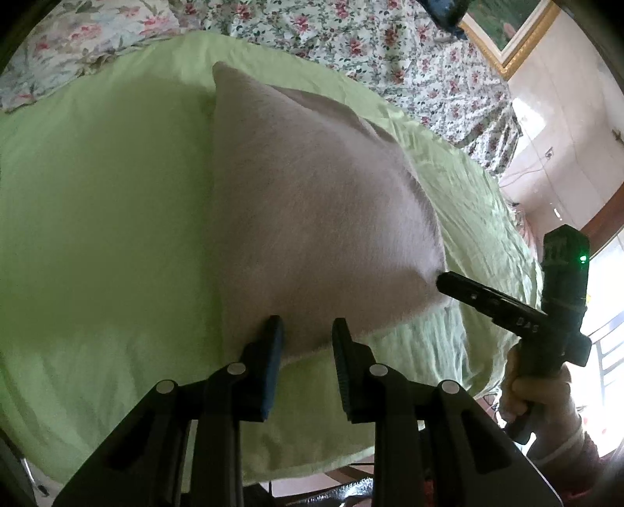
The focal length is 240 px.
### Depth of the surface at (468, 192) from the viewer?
506 mm

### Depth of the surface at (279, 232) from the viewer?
131 mm

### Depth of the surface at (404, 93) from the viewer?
523 mm

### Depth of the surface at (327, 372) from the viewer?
144 mm

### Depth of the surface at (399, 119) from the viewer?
520 mm

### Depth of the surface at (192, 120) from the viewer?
206 mm

